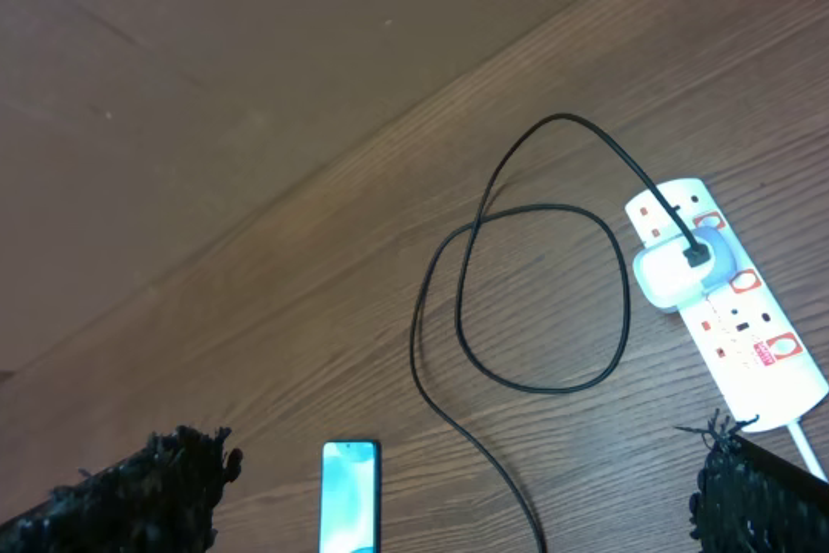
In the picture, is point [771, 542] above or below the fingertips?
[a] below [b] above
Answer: [a] below
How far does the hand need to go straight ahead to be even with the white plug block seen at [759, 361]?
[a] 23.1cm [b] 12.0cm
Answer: [a] 23.1cm
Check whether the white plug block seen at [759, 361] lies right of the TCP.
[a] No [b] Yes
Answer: [b] Yes
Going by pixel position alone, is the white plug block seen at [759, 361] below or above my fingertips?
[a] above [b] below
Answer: [a] above
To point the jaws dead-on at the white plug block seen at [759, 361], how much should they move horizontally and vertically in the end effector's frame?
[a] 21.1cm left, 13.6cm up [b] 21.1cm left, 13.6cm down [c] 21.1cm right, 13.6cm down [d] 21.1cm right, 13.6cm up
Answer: [c] 21.1cm right, 13.6cm down
